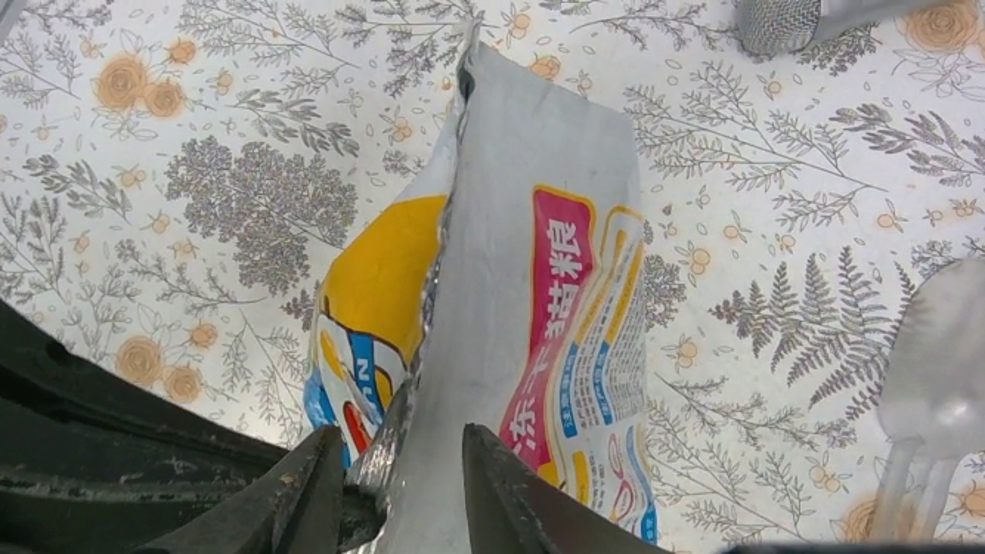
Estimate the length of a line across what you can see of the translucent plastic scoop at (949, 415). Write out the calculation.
Actual span ≈ 15.0 cm
Opposite edges: (941, 512), (962, 261)
Span in pixels = √((962 − 941)² + (512 − 261)²) = 252 px
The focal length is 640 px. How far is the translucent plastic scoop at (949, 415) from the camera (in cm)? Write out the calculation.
Depth = focal length × actual span ÷ span in pixels = 640 × 15.0 ÷ 252 = 38.1 cm
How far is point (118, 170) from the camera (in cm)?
49.3
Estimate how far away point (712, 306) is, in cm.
40.3
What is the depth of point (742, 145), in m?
0.406
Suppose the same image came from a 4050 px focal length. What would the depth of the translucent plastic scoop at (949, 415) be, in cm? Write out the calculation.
Depth = focal length × actual span ÷ span in pixels = 4050 × 15.0 ÷ 252 = 241.1 cm
